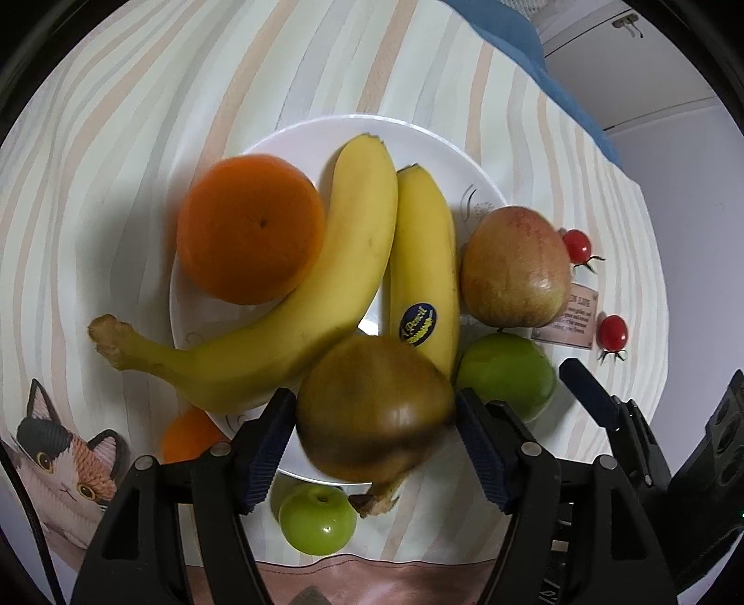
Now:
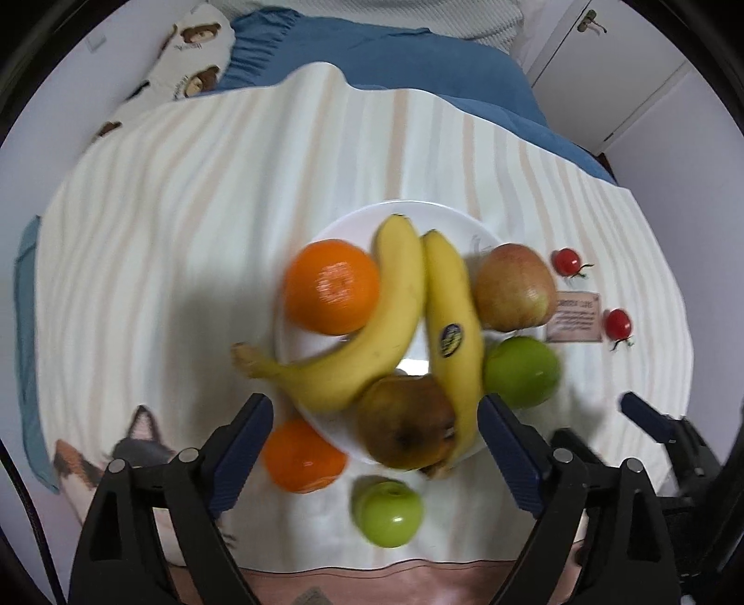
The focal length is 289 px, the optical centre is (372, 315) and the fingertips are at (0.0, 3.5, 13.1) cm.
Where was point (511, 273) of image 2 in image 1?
[525, 251]
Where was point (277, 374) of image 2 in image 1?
[158, 365]
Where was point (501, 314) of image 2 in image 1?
[500, 305]
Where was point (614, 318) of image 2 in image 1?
[610, 324]
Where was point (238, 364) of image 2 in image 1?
[101, 349]
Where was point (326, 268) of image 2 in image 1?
[246, 197]
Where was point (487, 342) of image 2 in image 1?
[463, 334]
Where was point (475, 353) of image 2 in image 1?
[450, 349]
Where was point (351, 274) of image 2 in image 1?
[283, 210]
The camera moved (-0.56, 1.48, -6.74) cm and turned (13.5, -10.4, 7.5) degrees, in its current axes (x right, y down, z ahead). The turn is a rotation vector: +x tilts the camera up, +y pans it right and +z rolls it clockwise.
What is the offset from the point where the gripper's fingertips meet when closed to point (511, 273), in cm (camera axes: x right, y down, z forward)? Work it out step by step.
Match in image 1: (525, 251)
Lens distortion: large, but it mostly cancels out here
With the camera's turn undone = (525, 251) rotated by (-13.5, 10.4, -7.5) degrees = (587, 292)
Parallax in x = 587 - 511 = 76 px
Pixels from centre = 587 - 372 = 215 px
Depth = (focal length * move right - pixels from centre * move ahead) / parallax = (289 * (-0.56) - 215 * (-6.74)) / 76 = (-161.84 - (-1449.1)) / 76 = 1287.26 / 76 = 16.9 cm
Right of the camera ~ 8.9 cm
Down from the camera ~ -2.7 cm
From the fingertips = (right, down, depth) - fingertips = (8.9, -2.7, 16.9) - (0.0, 3.5, 13.1) = (8.9, -6.2, 3.8) cm
Between the fingers? no
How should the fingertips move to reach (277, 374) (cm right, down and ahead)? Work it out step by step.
Match in image 1: (158, 365)
Lens distortion: too large to triangulate
Estimated depth ~ 15.9 cm
Right of the camera ~ -5.5 cm
Down from the camera ~ 3.5 cm
From the fingertips = (right, down, depth) - fingertips = (-5.5, 3.5, 15.9) - (0.0, 3.5, 13.1) = (-5.5, 0.0, 2.8) cm
Between the fingers? no
